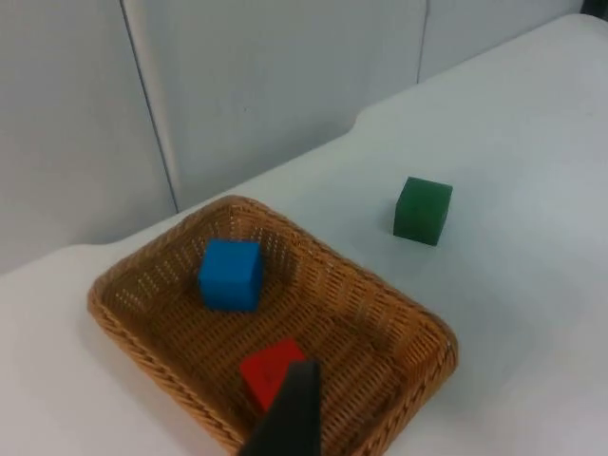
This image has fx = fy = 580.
- What's the grasp width for the green cube near (421, 213)?
- 5.2 centimetres wide.
- Which one's nearer, the red cube near (264, 368) or the green cube near (421, 213)?
- It looks like the red cube is nearer.
- Report the depth value at the basket.
- It's roughly 52.9 centimetres from the lens.
